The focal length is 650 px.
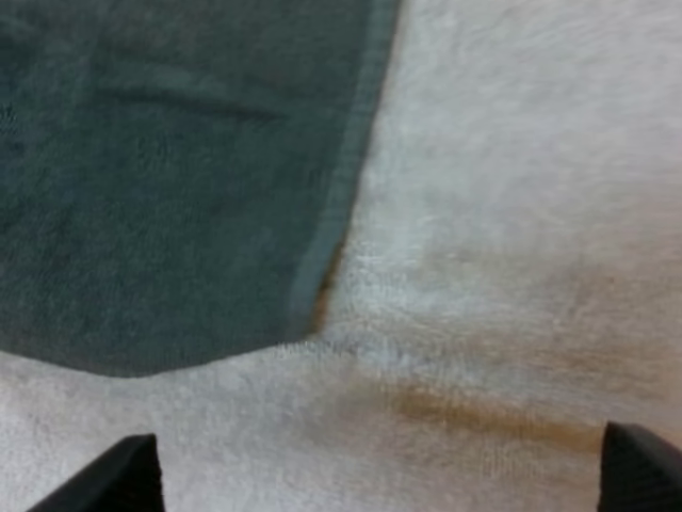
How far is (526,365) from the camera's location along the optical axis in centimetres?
28.9

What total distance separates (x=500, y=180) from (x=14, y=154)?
0.244 metres

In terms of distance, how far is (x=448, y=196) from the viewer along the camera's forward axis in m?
0.305

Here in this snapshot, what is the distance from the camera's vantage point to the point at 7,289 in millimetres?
317

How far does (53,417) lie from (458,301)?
0.202m

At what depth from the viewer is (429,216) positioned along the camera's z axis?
0.305 meters

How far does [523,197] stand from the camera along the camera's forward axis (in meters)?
0.300

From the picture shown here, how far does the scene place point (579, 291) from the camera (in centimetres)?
29.0

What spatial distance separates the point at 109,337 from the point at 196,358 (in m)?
0.043

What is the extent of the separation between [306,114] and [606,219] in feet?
0.488

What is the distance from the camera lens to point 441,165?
307 mm

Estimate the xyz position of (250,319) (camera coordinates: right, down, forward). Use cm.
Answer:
(-4.6, 2.5, 30.5)

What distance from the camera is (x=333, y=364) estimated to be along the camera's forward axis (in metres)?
0.301

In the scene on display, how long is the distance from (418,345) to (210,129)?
0.483 ft

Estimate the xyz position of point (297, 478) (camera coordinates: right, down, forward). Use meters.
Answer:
(-0.023, 0.096, 0.296)

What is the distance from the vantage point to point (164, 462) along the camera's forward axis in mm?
305

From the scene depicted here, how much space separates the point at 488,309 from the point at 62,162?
0.223 metres

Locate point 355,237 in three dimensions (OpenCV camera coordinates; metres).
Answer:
(0.003, -0.014, 0.307)
